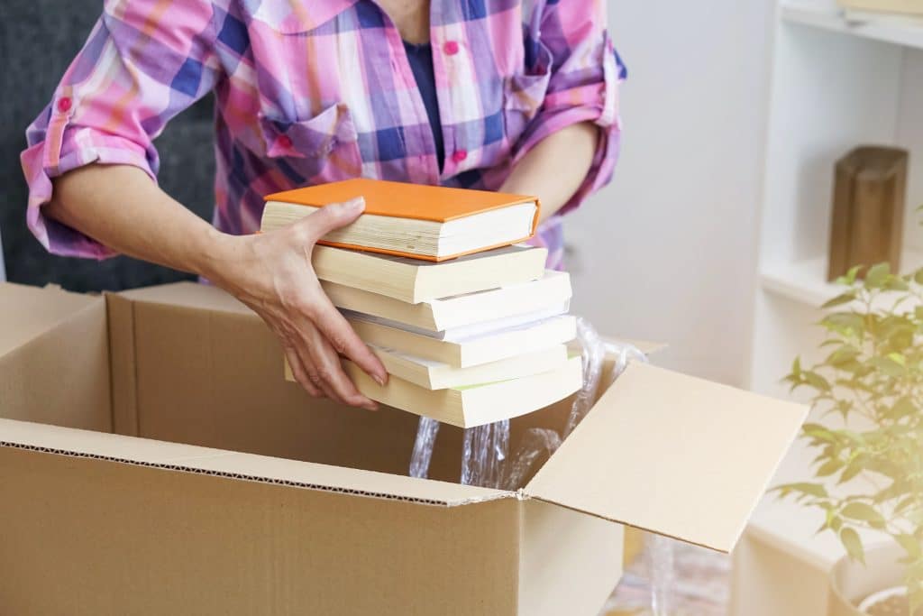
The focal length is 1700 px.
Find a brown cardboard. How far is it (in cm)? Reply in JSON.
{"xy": [671, 455], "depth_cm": 117.3}
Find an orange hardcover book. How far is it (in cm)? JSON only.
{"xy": [413, 217], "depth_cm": 118.5}
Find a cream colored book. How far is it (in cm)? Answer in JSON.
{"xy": [465, 375], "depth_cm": 121.2}
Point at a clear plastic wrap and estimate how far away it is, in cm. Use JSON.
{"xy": [535, 439], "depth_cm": 136.9}
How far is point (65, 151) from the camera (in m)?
1.381
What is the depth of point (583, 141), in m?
1.588
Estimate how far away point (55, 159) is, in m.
1.379
